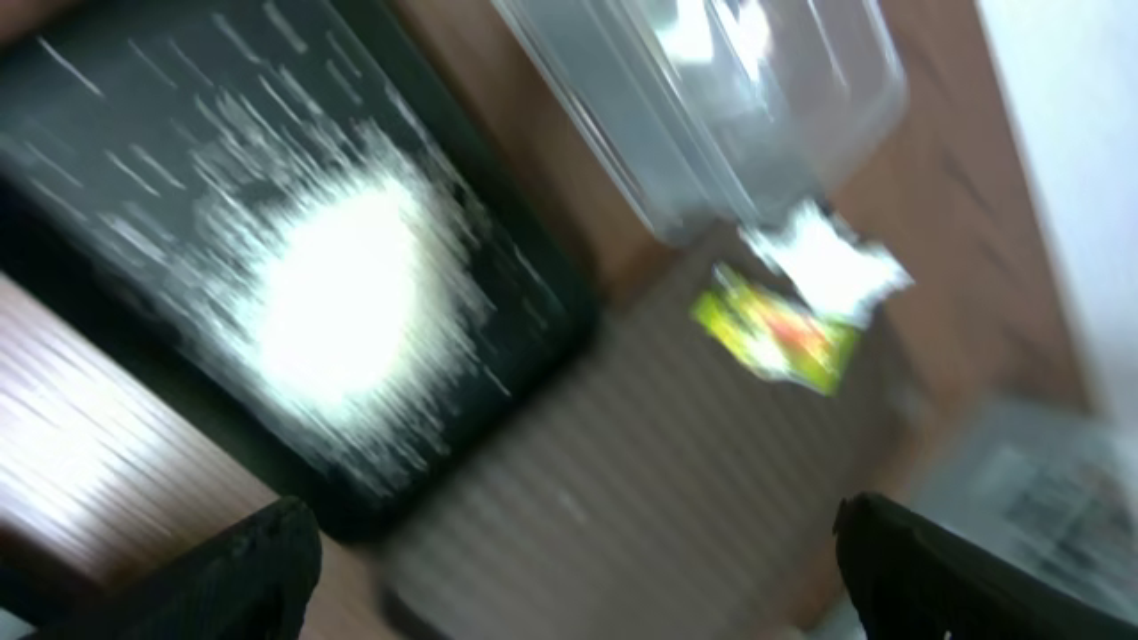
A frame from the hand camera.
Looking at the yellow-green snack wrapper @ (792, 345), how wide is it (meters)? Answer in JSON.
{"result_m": 0.059}
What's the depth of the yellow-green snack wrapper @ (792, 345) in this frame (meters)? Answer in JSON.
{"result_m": 0.438}
